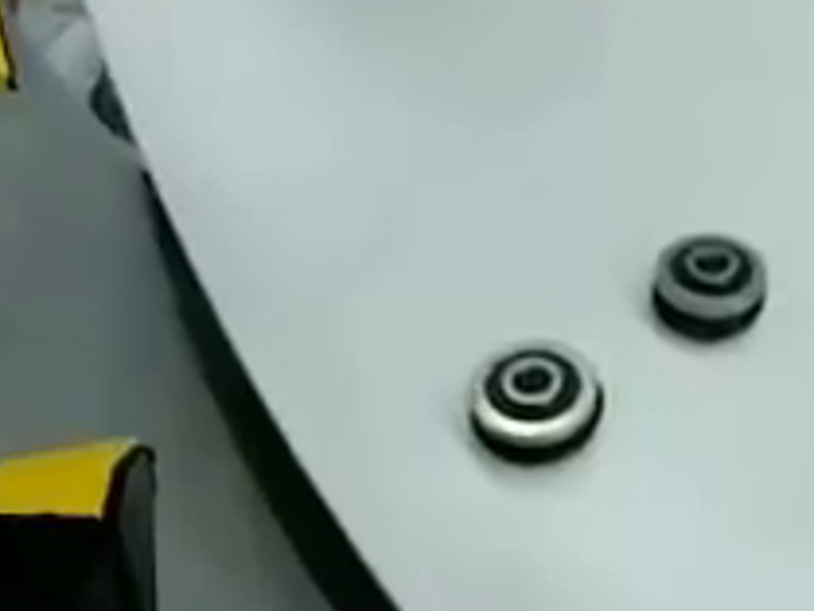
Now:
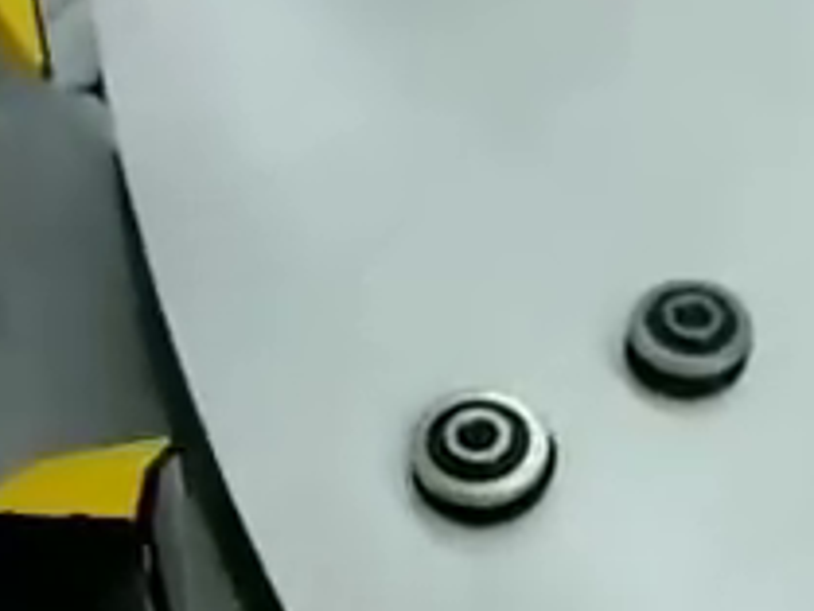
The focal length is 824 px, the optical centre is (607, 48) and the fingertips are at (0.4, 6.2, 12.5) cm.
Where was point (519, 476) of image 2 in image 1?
[572, 416]
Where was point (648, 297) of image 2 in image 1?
[670, 250]
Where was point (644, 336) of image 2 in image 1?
[670, 284]
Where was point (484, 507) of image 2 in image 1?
[541, 447]
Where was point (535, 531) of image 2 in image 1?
[588, 467]
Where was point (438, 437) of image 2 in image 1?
[495, 385]
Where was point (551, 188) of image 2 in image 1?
[564, 164]
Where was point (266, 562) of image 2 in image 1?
[339, 514]
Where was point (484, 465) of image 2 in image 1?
[539, 407]
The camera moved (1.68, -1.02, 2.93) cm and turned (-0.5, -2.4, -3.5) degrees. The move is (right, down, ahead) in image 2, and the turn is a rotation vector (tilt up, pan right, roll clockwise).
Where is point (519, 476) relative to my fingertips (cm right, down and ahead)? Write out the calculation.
Match in image 1: (572, 416)
Lens distortion: too large to triangulate
Depth ≈ 21.0 cm
Right of the camera ≈ -2.5 cm
Down from the camera ≈ 12.1 cm
From the fingertips = (right, down, depth) - fingertips = (-2.5, 12.1, 21.0) - (0.4, 6.2, 12.5) = (-2.9, 5.9, 8.5) cm
Is that point where the fingertips would close? no
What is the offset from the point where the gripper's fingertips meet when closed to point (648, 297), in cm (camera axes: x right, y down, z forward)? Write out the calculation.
Match in image 1: (670, 250)
Lens distortion: too large to triangulate
Depth ≈ 27.5 cm
Right of the camera ≈ 1.4 cm
Down from the camera ≈ 8.6 cm
From the fingertips = (right, down, depth) - fingertips = (1.4, 8.6, 27.5) - (0.4, 6.2, 12.5) = (1.0, 2.4, 15.0) cm
Is that point where the fingertips would close? no
